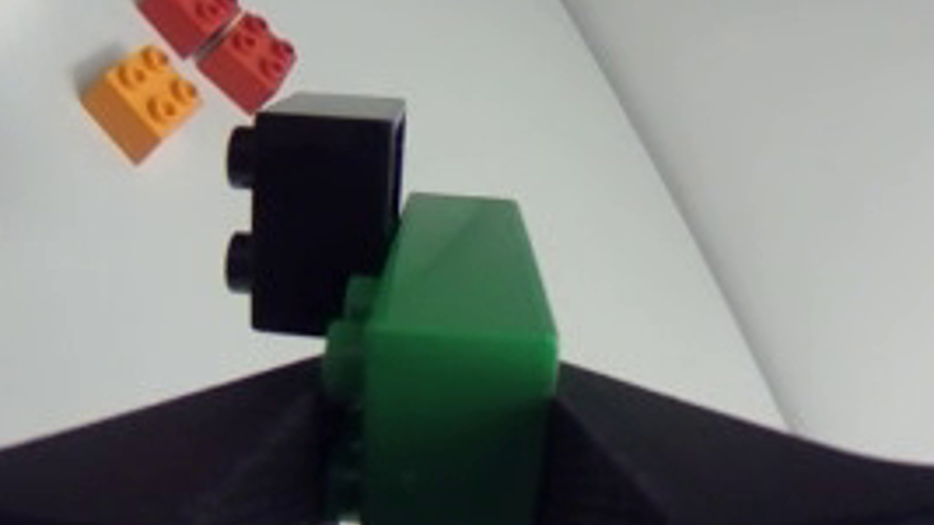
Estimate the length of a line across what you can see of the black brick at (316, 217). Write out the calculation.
True span ≈ 2.0 cm
Edge pixels: (253, 217), (397, 217)
Span in pixels = 397 - 253 = 144 px
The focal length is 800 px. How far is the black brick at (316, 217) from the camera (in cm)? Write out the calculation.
Distance from the camera = focal length · true span / span in pixels = 800 · 2.0 / 144 = 11.1 cm
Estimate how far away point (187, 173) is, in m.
0.290
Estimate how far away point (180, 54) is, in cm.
31.7
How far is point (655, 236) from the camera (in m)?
0.632
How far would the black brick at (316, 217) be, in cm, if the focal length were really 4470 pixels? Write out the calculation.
Distance from the camera = focal length · true span / span in pixels = 4470 · 2.0 / 144 = 62.1 cm
